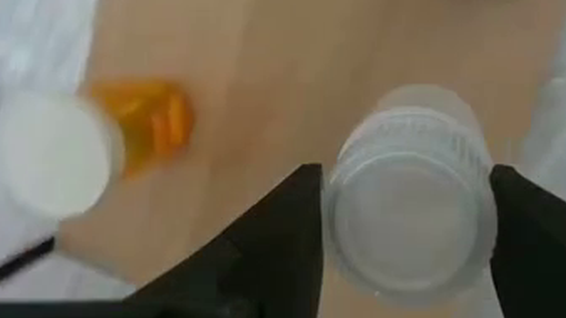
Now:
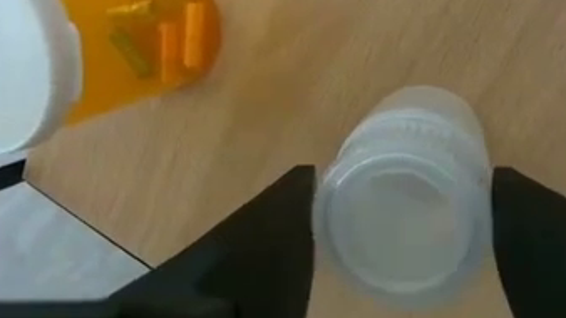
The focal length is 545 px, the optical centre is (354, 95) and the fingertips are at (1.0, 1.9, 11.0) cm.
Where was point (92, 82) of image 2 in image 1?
[126, 159]
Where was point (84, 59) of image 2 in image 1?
[121, 146]
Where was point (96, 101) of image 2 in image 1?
[128, 171]
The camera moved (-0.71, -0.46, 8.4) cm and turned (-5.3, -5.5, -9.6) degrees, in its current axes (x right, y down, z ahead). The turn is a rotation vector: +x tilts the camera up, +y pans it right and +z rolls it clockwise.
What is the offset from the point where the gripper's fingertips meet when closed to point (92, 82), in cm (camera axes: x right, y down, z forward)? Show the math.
Match in image 1: (126, 159)
Lens distortion: small
Corrected for the turn = (126, 159) rotated by (5.3, 5.5, 9.6) degrees = (183, 74)
Parallax in x = 183 − 92 = 91 px
Pixels from centre = 183 − 354 = -171 px
Depth = (focal length × move right − pixels from centre × move ahead) / parallax = (545 × (-0.71) − (-171) × 8.4) / 91 = (-386.95 − (-1436.4)) / 91 = 1049.45 / 91 = 11.5 cm
Right of the camera = (x − centre x) × depth / focal length = (92 − 354) × 11.5 / 545 = -5.5 cm
Down from the camera = (y − centre y) × depth / focal length = (82 − 95) × 11.5 / 545 = -0.3 cm
Offset = (right, down, depth) − fingertips = (-5.5, -0.3, 11.5) − (1.0, 1.9, 11.0) = (-6.5, -2.2, 0.5) cm
Would the fingertips close on that exact spot? no
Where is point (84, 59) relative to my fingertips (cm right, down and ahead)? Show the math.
Match in image 1: (121, 146)
Lens distortion: small
Corrected for the turn = (121, 146) rotated by (5.3, 5.5, 9.6) degrees = (180, 61)
Parallax in x = 180 − 84 = 96 px
Pixels from centre = 180 − 354 = -174 px
Depth = (focal length × move right − pixels from centre × move ahead) / parallax = (545 × (-0.71) − (-174) × 8.4) / 96 = (-386.95 − (-1461.6)) / 96 = 1074.65 / 96 = 11.2 cm
Right of the camera = (x − centre x) × depth / focal length = (84 − 354) × 11.2 / 545 = -5.5 cm
Down from the camera = (y − centre y) × depth / focal length = (59 − 95) × 11.2 / 545 = -0.7 cm
Offset = (right, down, depth) − fingertips = (-5.5, -0.7, 11.2) − (1.0, 1.9, 11.0) = (-6.5, -2.6, 0.2) cm
Would the fingertips close on that exact spot? no
